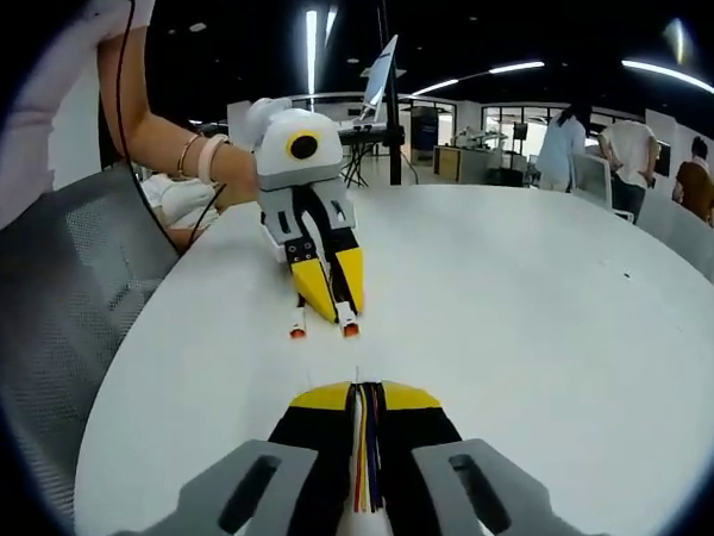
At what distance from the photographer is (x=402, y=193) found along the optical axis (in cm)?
52.4

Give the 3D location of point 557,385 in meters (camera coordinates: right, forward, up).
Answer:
(0.126, 0.107, -0.073)

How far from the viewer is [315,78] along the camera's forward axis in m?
3.981

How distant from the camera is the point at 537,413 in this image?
9.5 cm

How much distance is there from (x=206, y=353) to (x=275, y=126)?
18.0cm

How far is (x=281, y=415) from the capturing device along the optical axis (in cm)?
11.3

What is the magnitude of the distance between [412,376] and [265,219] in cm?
16.5

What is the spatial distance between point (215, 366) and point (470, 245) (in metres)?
0.291

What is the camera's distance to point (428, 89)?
4602mm

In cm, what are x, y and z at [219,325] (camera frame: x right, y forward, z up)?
(-11.0, 17.6, -4.6)

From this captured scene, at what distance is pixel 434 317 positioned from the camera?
0.178 m

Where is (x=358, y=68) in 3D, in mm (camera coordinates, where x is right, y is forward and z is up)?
(20, 3679, 3808)

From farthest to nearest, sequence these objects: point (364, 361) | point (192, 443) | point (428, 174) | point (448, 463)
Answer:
point (428, 174) > point (364, 361) > point (192, 443) > point (448, 463)

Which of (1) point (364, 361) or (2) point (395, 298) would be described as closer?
(1) point (364, 361)

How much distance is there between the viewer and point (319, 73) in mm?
3775

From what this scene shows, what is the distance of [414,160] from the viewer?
5111 mm

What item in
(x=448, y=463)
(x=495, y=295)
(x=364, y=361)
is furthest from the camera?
(x=495, y=295)

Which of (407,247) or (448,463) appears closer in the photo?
(448,463)

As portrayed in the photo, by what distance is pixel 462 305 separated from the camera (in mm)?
188

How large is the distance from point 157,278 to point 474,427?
0.355 metres

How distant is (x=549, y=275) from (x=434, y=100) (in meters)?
6.424

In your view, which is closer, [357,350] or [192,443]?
[192,443]

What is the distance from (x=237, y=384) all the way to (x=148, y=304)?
170 millimetres
